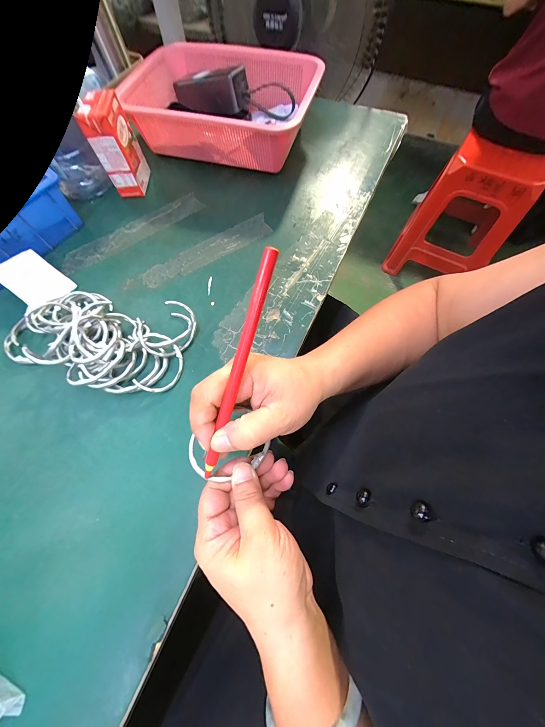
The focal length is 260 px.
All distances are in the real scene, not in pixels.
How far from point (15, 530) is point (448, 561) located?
35.8 cm

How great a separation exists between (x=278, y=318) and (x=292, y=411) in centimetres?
17.4

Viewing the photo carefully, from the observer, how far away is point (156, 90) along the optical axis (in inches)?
18.28

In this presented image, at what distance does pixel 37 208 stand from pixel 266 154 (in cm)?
32.8

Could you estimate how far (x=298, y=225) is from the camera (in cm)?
39.9

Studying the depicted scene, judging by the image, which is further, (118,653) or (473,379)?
(118,653)

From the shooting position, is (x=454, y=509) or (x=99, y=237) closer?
(x=454, y=509)

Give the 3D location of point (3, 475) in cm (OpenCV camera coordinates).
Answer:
(-27.6, 11.5, 27.1)

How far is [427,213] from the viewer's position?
1041mm

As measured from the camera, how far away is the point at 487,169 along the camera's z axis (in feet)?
2.760

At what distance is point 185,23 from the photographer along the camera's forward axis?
116.9 centimetres

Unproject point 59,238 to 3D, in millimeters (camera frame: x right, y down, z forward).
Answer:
(-315, -184, 391)

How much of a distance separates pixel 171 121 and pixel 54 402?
42.7 cm

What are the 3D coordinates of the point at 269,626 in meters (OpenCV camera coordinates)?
(-0.002, 0.158, 0.158)

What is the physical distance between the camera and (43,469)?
10.69 inches

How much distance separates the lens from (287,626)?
0.159m

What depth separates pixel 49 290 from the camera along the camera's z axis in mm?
347

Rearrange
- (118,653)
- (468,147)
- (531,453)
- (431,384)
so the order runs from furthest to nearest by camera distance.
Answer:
(468,147), (118,653), (431,384), (531,453)

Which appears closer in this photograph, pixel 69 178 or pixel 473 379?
pixel 473 379

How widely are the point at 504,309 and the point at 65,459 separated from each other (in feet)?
1.343

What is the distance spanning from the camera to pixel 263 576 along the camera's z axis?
0.163 m

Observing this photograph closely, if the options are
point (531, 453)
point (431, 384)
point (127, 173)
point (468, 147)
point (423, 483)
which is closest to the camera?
point (531, 453)

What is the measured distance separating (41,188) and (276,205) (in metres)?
0.317
